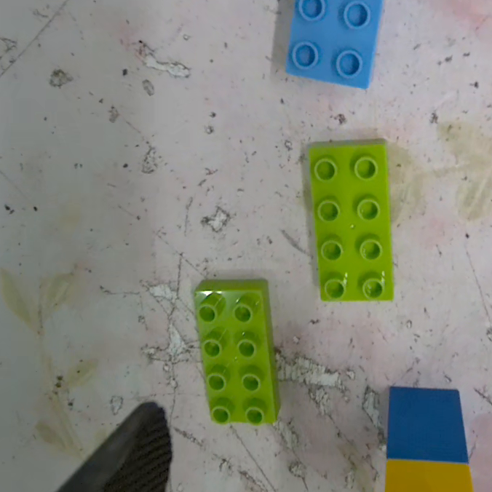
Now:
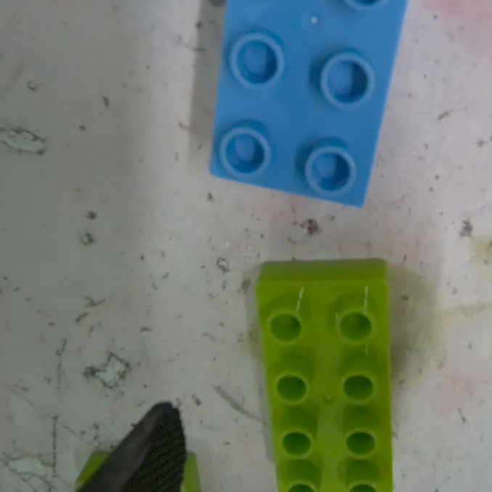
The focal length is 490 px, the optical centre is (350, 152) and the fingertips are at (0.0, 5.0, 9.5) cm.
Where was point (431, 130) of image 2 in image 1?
[409, 56]
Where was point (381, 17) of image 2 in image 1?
out of view
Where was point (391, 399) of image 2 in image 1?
[391, 237]
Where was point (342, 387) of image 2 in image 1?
[360, 215]
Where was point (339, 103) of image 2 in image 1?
[353, 27]
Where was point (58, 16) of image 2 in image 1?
out of view
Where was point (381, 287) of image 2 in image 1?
[382, 156]
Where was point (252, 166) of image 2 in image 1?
[308, 64]
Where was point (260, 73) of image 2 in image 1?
[313, 12]
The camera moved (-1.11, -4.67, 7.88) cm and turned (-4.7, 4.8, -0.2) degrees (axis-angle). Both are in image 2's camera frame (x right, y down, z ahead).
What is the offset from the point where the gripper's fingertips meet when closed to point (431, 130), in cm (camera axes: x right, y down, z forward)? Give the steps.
In image 1: (409, 56)
Lens distortion: small, but non-square pixels can throw off triangulation
Depth by eye ≈ 11.3 cm
Right of the camera = (x - centre x) × depth / focal length = (431 - 350) × 11.3 / 490 = 1.9 cm
Down from the camera = (y - centre y) × depth / focal length = (130 - 152) × 11.3 / 490 = -0.5 cm
Offset = (right, down, depth) - fingertips = (1.9, -0.5, 11.3) - (0.0, 5.0, 9.5) = (1.9, -5.5, 1.8) cm
Is that point where the fingertips would close? no
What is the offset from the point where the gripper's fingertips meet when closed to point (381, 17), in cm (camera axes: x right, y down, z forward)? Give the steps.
In image 1: out of view, so can't triangulate
Depth by eye ≈ 8.6 cm
Right of the camera ≈ 0.6 cm
Down from the camera ≈ -2.2 cm
Offset = (right, down, depth) - fingertips = (0.6, -2.2, 8.6) - (0.0, 5.0, 9.5) = (0.6, -7.2, -0.9) cm
Is that point where the fingertips would close? no
